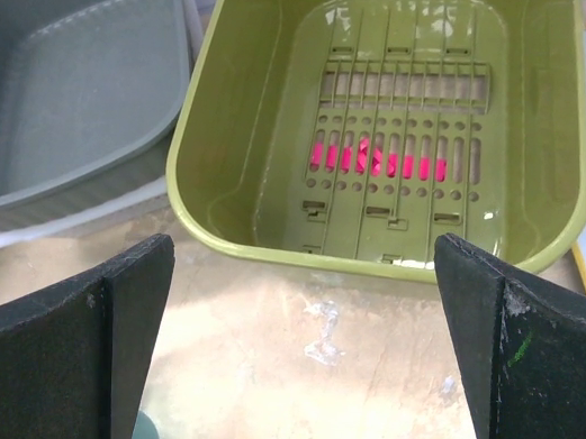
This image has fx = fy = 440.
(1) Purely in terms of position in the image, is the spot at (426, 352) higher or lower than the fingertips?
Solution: In the image, the spot at (426, 352) appears lower than the fingertips.
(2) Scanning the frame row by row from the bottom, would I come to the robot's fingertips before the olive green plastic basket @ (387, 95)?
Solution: Yes.
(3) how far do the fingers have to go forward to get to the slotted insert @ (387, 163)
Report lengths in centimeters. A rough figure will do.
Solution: Still 23 centimeters.
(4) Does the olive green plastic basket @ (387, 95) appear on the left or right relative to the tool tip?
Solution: My answer: right.
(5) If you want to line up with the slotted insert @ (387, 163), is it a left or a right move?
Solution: Right, I think.
